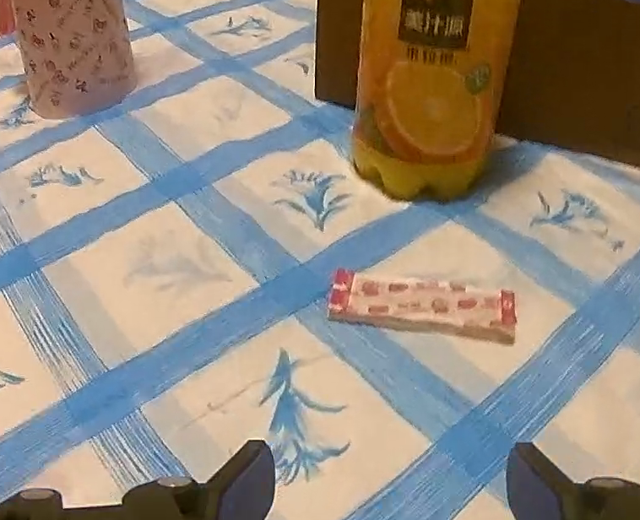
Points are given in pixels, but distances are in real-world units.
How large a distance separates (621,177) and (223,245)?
0.845 feet

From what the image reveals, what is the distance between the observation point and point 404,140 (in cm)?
34.6

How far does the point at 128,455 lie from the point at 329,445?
8.3cm

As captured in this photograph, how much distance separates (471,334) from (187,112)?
10.36 inches

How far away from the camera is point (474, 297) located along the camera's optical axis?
0.987 feet

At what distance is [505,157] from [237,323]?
216 millimetres

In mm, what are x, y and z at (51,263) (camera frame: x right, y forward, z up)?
(-147, 323, 0)

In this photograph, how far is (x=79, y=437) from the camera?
246 millimetres

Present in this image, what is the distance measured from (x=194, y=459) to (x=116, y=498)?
36 mm

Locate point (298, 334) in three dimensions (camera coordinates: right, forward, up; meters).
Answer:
(-0.010, 0.290, -0.034)

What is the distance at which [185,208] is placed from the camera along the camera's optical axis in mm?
357

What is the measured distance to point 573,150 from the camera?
0.408 m

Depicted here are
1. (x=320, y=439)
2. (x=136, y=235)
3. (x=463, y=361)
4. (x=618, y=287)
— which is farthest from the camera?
(x=136, y=235)

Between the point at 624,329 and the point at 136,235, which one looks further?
the point at 136,235

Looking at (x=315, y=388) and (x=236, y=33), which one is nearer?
(x=315, y=388)

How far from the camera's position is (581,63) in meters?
0.363

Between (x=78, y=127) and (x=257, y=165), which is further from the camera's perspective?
(x=78, y=127)

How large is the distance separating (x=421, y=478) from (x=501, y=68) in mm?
222

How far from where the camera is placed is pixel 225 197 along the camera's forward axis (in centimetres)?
36.3

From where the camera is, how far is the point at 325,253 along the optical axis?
330mm

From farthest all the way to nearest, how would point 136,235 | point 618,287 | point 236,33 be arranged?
1. point 236,33
2. point 136,235
3. point 618,287

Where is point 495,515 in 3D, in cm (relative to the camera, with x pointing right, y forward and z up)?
(6.6, 22.2, -9.8)

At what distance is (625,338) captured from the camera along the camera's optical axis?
0.939ft
